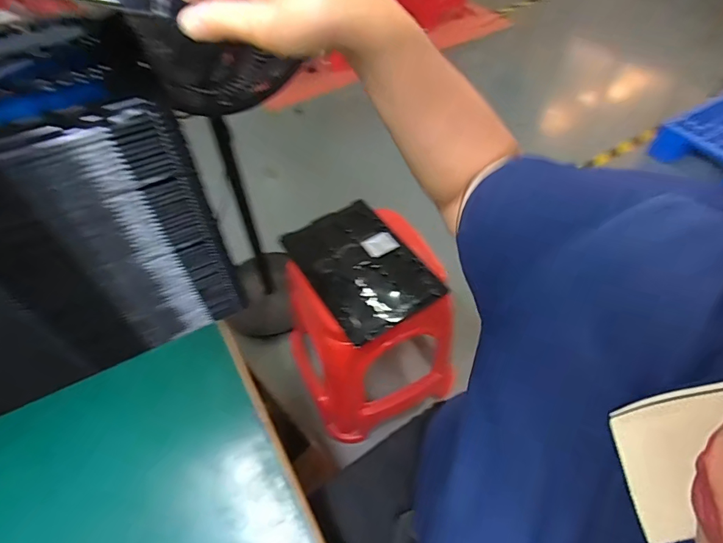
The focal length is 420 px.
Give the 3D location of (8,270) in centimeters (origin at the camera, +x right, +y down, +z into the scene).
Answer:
(-30.2, -0.1, 35.9)

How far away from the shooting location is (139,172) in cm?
35.9

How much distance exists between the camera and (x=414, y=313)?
0.853 m

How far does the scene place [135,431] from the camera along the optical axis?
452 millimetres

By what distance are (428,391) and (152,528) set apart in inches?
31.33

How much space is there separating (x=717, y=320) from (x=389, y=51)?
23.1cm

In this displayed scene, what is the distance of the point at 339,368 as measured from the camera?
0.974 metres

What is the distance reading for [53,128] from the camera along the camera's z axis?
305mm

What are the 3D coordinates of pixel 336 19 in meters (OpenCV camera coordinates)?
(-0.015, -0.151, 0.252)

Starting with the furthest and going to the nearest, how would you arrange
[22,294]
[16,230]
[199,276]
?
[199,276], [22,294], [16,230]

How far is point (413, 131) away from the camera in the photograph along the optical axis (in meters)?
0.337

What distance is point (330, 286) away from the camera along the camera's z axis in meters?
0.868

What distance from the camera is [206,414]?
484 mm

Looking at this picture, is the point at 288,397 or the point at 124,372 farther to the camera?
the point at 288,397

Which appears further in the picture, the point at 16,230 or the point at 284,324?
the point at 284,324

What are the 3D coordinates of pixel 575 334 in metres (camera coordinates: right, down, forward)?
(0.103, 0.030, 0.202)

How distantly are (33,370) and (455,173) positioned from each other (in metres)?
0.469

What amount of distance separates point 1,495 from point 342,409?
29.31 inches

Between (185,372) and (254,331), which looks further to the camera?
(254,331)

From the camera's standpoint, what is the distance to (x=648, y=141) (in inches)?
68.38

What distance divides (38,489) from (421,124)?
1.578 feet

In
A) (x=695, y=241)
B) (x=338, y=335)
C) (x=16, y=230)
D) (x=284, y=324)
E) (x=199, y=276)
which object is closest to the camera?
(x=695, y=241)

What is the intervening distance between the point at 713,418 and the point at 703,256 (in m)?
0.065
